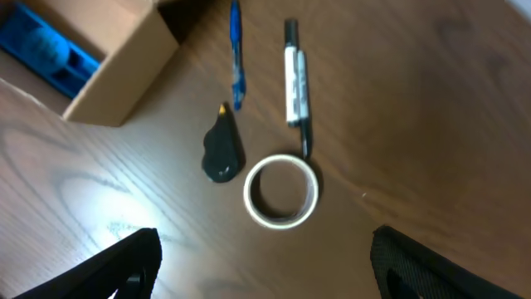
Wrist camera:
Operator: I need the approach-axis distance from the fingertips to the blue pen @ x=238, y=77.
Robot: That'd be 28.2 centimetres.
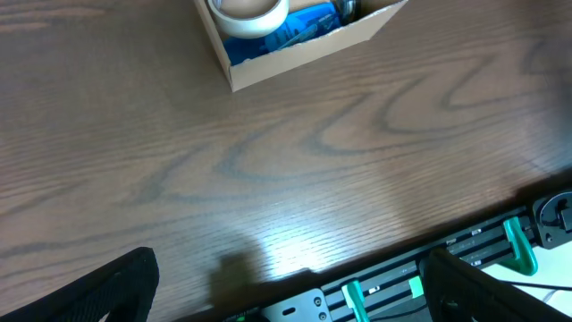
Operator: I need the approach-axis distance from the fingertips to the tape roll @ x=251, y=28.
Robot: That'd be 27.6 centimetres.
